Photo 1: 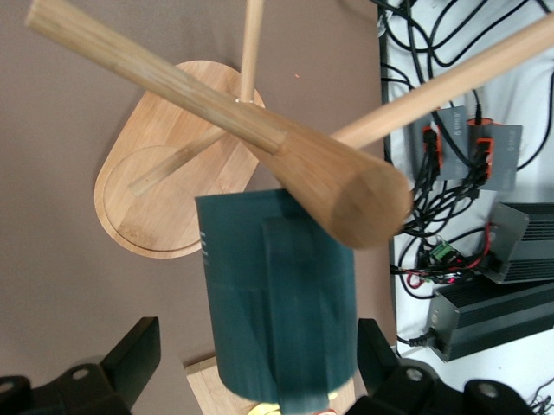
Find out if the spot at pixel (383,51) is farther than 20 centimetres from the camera Yes
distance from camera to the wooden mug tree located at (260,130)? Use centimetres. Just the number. 11.5
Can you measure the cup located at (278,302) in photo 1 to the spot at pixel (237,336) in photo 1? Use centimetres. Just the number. 3.1
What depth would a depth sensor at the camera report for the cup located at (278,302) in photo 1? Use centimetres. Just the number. 12.8
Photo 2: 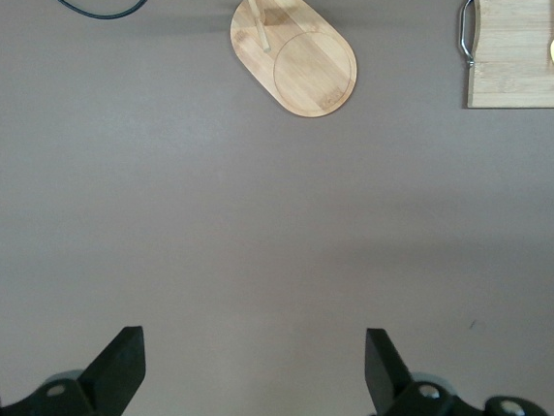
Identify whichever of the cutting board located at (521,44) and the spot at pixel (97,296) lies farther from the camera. spot at pixel (97,296)
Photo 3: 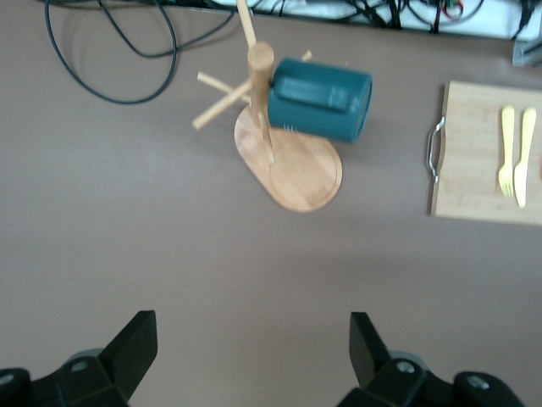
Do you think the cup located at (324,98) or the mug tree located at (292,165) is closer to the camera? cup
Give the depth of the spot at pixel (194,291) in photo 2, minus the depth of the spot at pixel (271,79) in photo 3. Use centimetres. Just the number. 30.9
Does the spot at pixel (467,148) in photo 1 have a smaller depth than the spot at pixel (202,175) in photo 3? Yes
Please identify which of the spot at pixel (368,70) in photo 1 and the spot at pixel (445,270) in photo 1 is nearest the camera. spot at pixel (368,70) in photo 1
